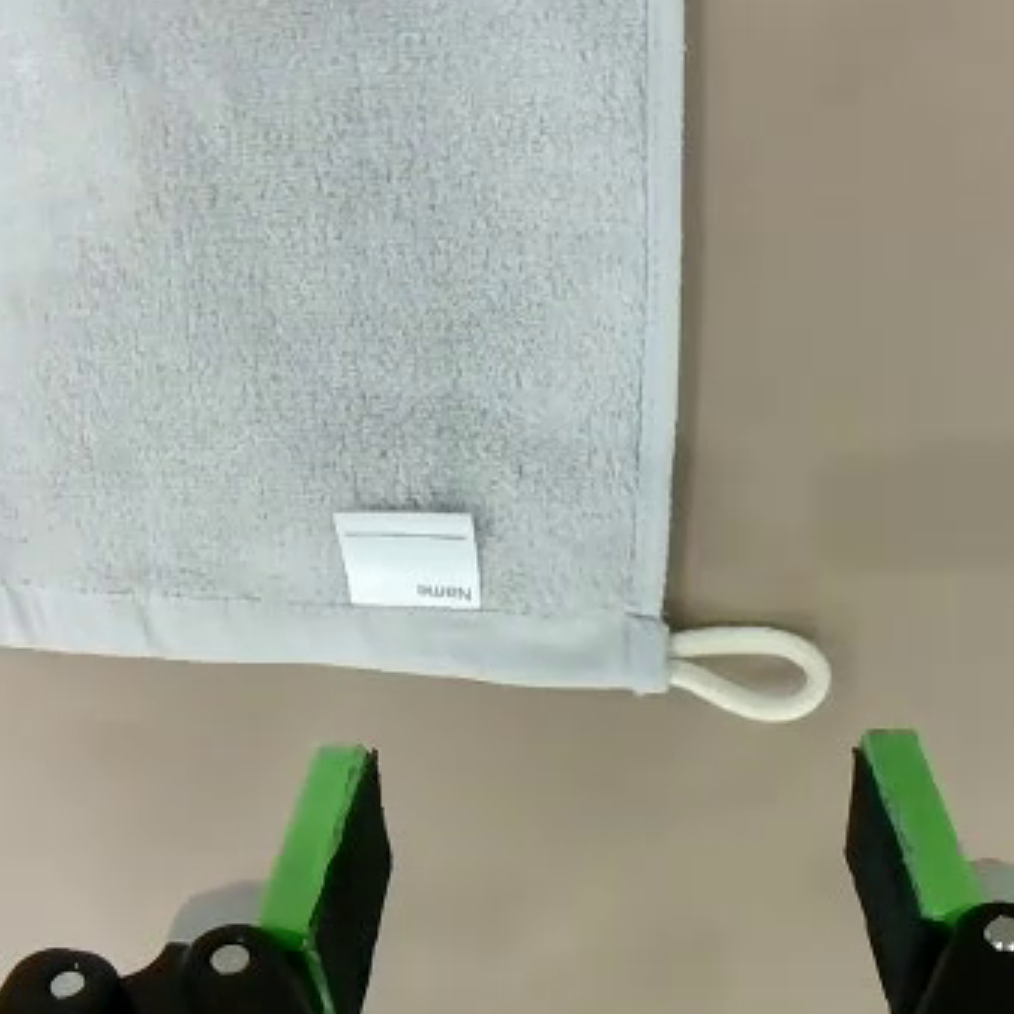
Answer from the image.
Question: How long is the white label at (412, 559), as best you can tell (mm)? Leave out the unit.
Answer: 31

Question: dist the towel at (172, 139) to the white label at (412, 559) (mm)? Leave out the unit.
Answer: 109

